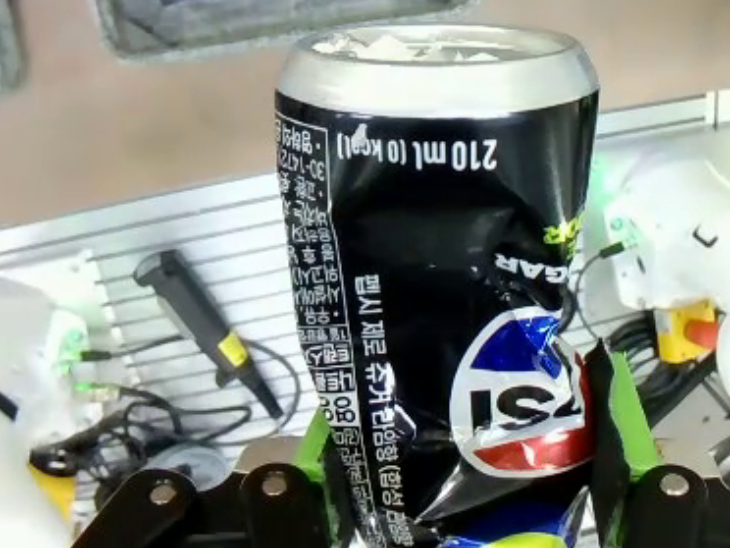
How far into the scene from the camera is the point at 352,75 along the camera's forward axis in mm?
98

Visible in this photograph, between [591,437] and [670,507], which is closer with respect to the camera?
[670,507]

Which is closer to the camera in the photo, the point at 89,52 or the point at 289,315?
the point at 89,52

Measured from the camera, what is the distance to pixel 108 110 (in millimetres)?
563

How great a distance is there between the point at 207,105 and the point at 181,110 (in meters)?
0.022

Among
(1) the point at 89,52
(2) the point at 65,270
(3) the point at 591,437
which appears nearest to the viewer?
(3) the point at 591,437

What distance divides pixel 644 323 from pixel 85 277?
0.719 m

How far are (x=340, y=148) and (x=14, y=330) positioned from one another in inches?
28.77

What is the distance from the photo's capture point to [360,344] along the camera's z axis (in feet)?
0.368

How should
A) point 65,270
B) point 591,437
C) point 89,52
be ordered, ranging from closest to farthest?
point 591,437 < point 89,52 < point 65,270

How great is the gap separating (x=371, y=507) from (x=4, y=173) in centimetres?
56.3

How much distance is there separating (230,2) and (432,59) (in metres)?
0.481

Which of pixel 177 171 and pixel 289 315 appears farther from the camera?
pixel 289 315

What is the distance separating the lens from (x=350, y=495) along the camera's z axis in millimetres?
129

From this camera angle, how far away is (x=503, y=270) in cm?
10.1

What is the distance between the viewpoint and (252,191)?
30.31 inches

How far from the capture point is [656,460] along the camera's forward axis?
0.372ft

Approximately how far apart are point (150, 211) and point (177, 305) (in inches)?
4.25

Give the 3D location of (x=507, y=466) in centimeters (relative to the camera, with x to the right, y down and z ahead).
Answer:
(2.4, 3.3, 11.8)

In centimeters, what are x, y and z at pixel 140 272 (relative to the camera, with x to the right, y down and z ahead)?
(-25.1, 0.1, 77.2)

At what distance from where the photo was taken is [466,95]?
9.3cm

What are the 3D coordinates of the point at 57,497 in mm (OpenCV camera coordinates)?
(-421, 307, 881)

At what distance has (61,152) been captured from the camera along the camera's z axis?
1.883 feet
